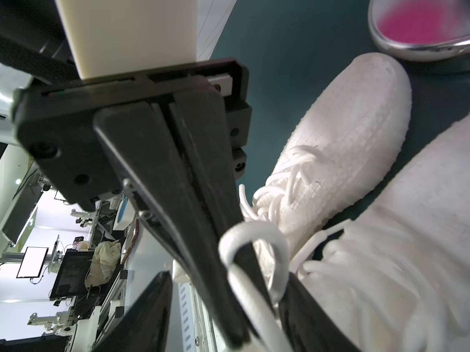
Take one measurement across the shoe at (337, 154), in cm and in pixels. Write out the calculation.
Real size ~ 8.2 cm
Edge pixels: (300, 122), (374, 187)
Size in pixels = sqrt((374 - 300)**2 + (187 - 122)**2) = 98 px
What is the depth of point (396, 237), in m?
0.101
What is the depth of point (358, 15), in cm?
21.7
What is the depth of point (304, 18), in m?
0.290
